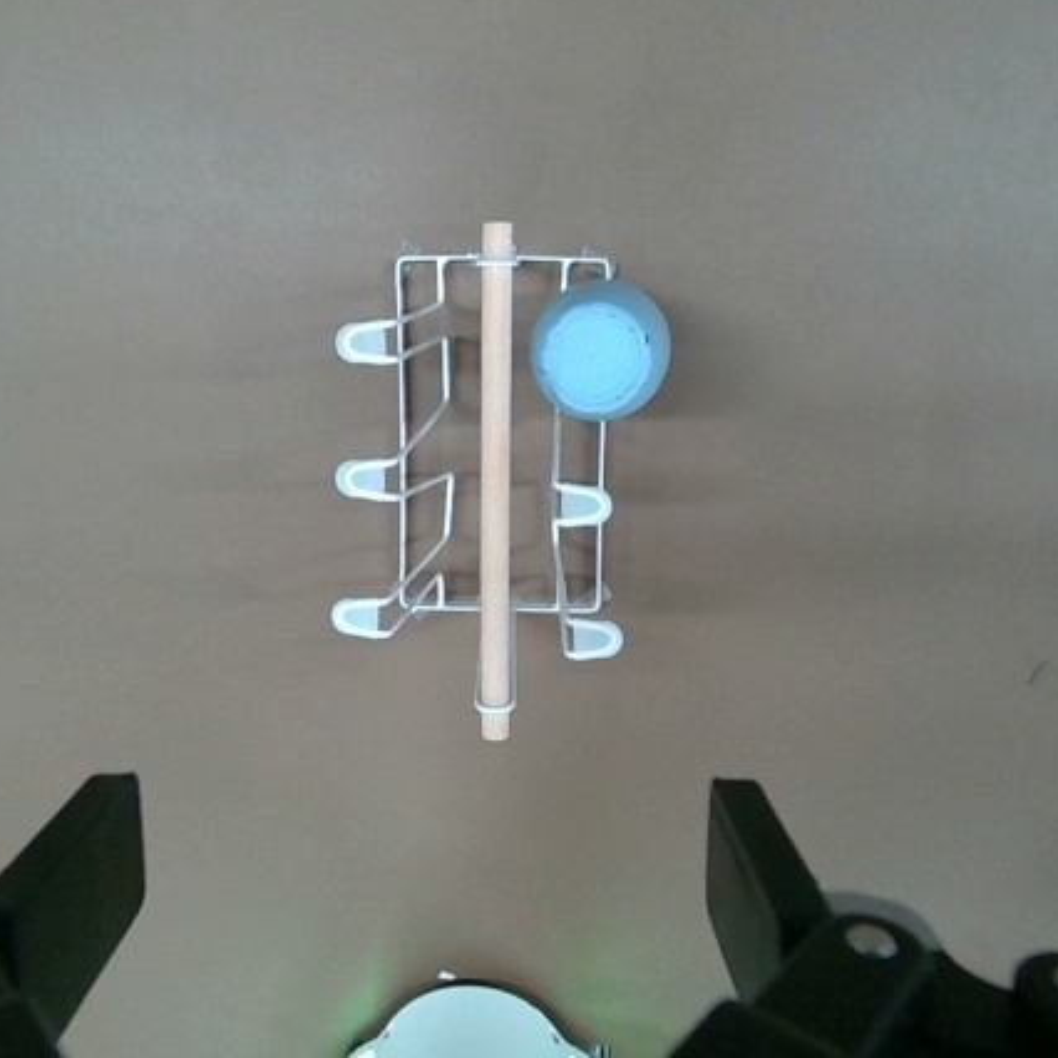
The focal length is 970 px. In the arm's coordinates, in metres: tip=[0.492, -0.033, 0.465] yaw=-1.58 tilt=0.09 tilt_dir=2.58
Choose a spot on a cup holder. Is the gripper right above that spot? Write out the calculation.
Cup holder: pixel (495, 490)
Where the gripper would land: (493, 499)
Gap right in the image: about 0.001 m
Gap up in the image: about 0.004 m
Image right, in the arm's axes = (cos(yaw), sin(yaw)) = (cos(-1.58), sin(-1.58)) = (-0.009, -1.000)
Image up, in the arm's axes = (-sin(yaw), cos(yaw)) = (1.000, -0.009)
Move = gap right * image right + gap up * image up = 0.001 * (-0.009, -1.000) + 0.004 * (1.000, -0.009) = (0.004, -0.001) m
New position = tip + move = (0.492, -0.033) + (0.004, -0.001) = (0.496, -0.034) m
Distance to move = sqrt(0.004^2 + (-0.001)^2) = 0.004 m
Lined up (within 0.02 m)? 0.004 < 0.02, so yes
